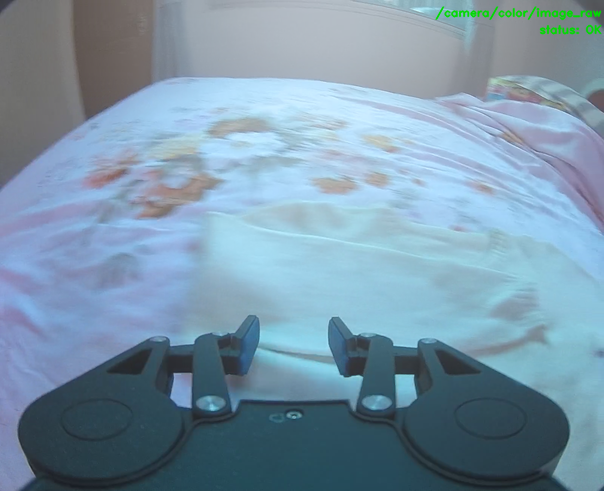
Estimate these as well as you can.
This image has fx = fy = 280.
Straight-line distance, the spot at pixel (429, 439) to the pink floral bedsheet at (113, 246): 317mm.
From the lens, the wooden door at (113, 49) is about 1308mm away.
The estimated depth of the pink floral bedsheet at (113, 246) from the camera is 261mm.
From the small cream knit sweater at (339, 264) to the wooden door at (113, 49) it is 2315mm.
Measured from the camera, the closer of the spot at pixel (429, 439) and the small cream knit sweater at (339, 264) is the spot at pixel (429, 439).
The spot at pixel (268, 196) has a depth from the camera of 319mm.
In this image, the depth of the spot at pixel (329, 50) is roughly 1342mm.
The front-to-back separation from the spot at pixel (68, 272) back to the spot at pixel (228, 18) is 1010mm.
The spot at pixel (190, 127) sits 503mm from the camera.
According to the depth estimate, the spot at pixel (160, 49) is 1258mm from the camera.
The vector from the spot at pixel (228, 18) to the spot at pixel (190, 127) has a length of 1427mm.
